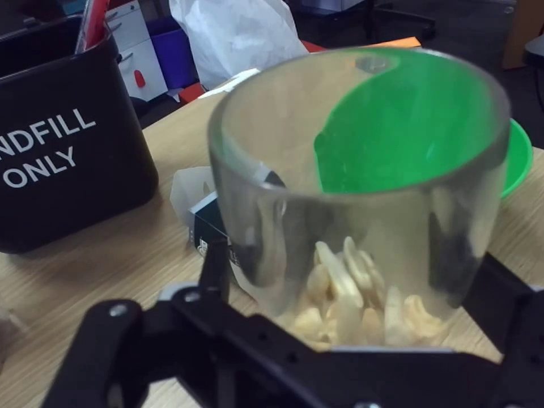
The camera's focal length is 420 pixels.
The estimated distance from the point at (341, 35) to the black bin at (97, 196) is 2.595 metres.
Between the point at (155, 25) and the black bin at (97, 196), the one that comes first in depth is the black bin at (97, 196).
Out of the point at (132, 34) and the point at (347, 389), closest to the camera is the point at (347, 389).
The point at (379, 365) sits 0.091 metres from the camera.
Comparing how far the point at (496, 313) and the point at (165, 72) are from the camera, the farther is the point at (165, 72).
Measured from the camera, the point at (341, 35) is 2.673 metres away.
The 3D distance between the point at (347, 389) and the point at (155, 25) comes to 2.380 metres.
